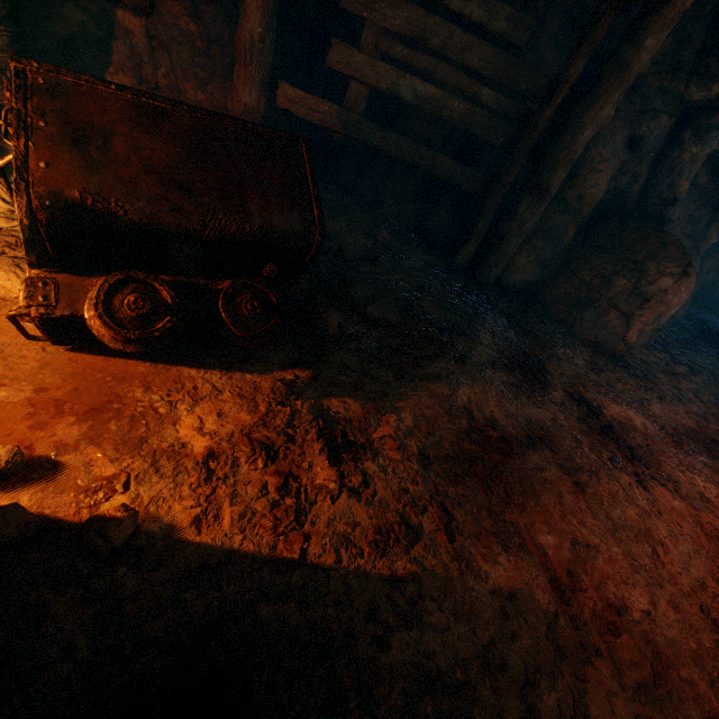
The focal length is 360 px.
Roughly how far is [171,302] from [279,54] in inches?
184

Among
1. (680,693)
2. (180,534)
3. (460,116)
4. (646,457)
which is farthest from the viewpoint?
(460,116)

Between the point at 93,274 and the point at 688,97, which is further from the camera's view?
the point at 688,97

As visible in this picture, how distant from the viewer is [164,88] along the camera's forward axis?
425cm

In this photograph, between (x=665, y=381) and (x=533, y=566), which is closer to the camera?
(x=533, y=566)

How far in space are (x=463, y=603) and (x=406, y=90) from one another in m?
4.61

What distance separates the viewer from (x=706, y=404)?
187 inches

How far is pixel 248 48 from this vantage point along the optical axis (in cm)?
351

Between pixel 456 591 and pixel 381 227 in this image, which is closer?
pixel 456 591

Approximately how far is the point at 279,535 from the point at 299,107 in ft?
14.3

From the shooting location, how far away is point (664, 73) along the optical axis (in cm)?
479

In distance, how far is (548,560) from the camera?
7.34 feet

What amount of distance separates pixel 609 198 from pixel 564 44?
89.3 inches

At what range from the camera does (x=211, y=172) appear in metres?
2.01

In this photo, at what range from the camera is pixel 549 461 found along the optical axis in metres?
2.92

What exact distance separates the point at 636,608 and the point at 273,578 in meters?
2.25

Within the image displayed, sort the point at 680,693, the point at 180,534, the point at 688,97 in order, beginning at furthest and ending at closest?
the point at 688,97, the point at 680,693, the point at 180,534

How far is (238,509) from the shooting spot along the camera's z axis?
1830mm

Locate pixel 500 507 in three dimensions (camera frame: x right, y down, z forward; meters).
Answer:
(0.94, 0.98, 2.39)

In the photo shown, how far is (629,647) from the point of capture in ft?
6.66

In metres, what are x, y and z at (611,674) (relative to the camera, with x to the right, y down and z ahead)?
(1.32, 1.65, 1.88)

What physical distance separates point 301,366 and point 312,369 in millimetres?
87

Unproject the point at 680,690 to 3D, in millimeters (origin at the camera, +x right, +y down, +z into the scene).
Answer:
(1763, 1818, 1976)
